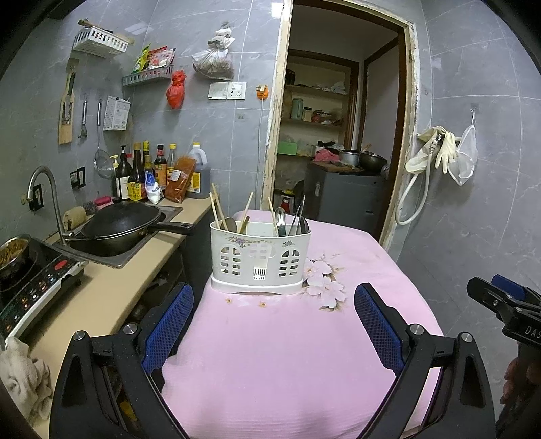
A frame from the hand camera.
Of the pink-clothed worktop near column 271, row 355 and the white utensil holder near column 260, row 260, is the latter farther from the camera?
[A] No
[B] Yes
[B]
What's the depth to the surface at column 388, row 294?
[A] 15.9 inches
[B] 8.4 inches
[A]
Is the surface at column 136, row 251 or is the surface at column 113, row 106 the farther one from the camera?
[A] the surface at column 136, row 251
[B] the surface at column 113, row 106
[B]
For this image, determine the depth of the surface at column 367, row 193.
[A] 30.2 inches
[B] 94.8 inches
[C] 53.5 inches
[C]
